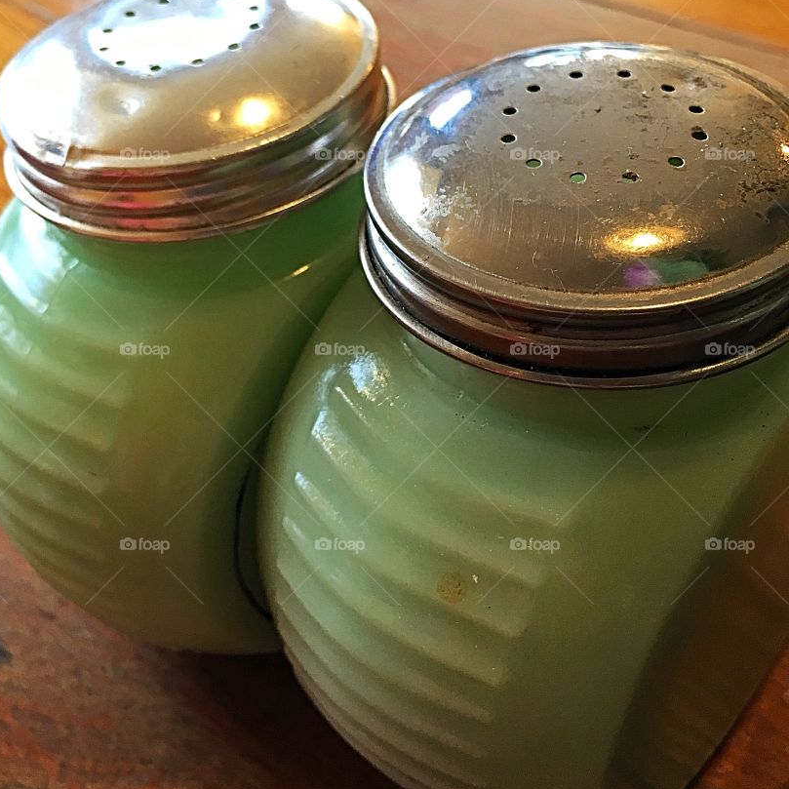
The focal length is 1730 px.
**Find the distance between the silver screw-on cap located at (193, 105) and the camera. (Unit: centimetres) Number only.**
22.5

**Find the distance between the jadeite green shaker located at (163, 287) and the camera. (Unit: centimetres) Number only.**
23.3

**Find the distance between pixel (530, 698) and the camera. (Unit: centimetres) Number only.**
20.9

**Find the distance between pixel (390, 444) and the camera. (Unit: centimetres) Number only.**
21.3

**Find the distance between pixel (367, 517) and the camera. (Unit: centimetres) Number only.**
21.3

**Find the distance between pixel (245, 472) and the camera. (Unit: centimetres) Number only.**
23.9

